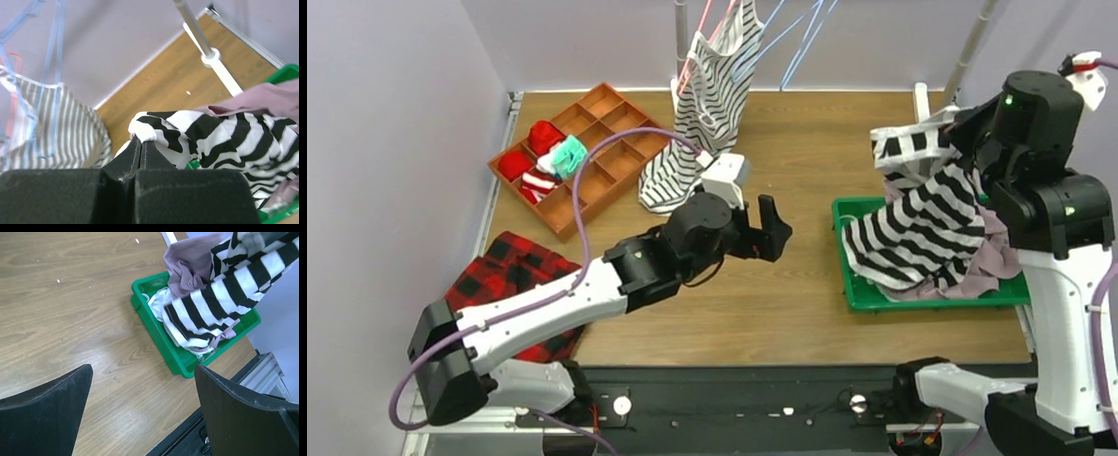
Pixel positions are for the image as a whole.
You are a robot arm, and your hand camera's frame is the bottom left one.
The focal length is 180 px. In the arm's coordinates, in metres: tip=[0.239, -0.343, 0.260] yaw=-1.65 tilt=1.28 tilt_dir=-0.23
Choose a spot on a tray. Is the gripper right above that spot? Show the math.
Tray: at (154, 325)
Where the gripper would land: (92, 396)
Error right in the picture ≈ 0.106 m
Error up in the picture ≈ 0.146 m
Picture right, in the arm's axes = (cos(yaw), sin(yaw)) = (cos(-1.65), sin(-1.65)) = (-0.079, -0.997)
Picture up, in the arm's axes = (-sin(yaw), cos(yaw)) = (0.997, -0.079)
Move = error right * picture right + error up * picture up = 0.106 * (-0.079, -0.997) + 0.146 * (0.997, -0.079) = (0.137, -0.117) m
New position = tip + move = (0.239, -0.343) + (0.137, -0.117) = (0.376, -0.460) m
Distance to move = sqrt(0.137^2 + (-0.117)^2) = 0.180 m
Lined up (within 0.02 m)? 0.180 >= 0.02, so no
